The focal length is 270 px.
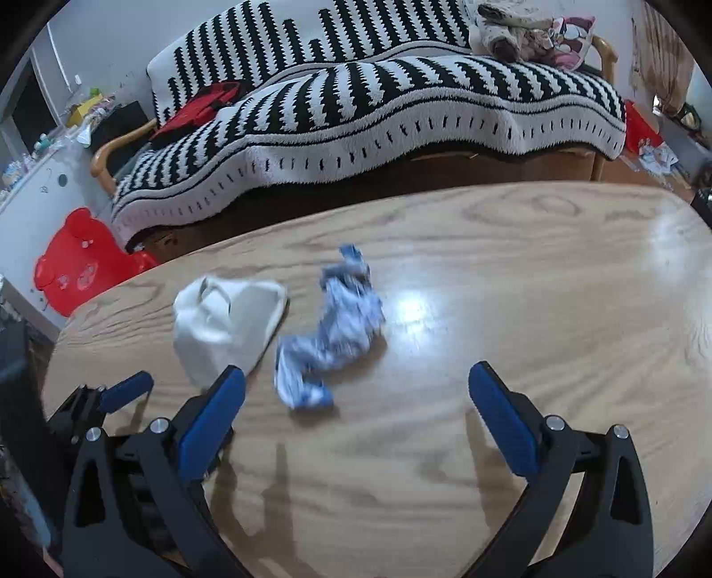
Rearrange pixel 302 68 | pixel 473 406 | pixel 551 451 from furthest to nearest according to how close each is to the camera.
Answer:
pixel 302 68
pixel 473 406
pixel 551 451

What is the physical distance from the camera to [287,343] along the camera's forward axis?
142 millimetres

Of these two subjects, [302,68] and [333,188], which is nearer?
[333,188]

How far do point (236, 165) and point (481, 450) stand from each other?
2.143 ft

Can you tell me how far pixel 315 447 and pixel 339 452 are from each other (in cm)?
1.4

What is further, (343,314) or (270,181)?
(270,181)

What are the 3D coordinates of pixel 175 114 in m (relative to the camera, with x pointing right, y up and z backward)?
(-0.764, 0.748, -0.766)

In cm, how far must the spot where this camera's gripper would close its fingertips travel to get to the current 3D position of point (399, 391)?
3.1

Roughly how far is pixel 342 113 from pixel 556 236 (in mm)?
478

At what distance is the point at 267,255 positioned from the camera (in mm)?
229

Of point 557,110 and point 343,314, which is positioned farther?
point 557,110

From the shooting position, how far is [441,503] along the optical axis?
10.0 centimetres

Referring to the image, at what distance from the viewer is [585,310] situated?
0.134m

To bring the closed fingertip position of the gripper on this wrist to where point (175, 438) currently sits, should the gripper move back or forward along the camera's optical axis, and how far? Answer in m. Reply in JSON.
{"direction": "back", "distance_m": 0.070}

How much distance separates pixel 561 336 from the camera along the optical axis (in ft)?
0.431

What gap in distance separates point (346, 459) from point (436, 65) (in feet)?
2.356

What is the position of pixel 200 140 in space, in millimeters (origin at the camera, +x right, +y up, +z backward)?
(-388, 376, -519)

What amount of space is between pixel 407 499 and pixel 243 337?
13.1 cm

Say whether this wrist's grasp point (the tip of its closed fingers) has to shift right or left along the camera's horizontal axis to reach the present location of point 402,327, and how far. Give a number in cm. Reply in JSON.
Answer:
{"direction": "right", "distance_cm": 2.6}

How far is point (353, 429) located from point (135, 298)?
12.14 inches

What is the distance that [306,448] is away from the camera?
0.436ft

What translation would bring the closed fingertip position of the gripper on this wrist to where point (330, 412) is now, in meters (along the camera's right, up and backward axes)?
(-0.016, -0.031, -0.013)

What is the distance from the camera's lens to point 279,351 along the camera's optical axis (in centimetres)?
14.1

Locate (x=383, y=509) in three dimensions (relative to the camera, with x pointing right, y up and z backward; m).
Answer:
(0.013, -0.110, -0.105)

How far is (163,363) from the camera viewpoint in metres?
0.190

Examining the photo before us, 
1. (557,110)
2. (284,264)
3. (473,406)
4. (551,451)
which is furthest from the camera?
(557,110)

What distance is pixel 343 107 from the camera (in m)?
0.466
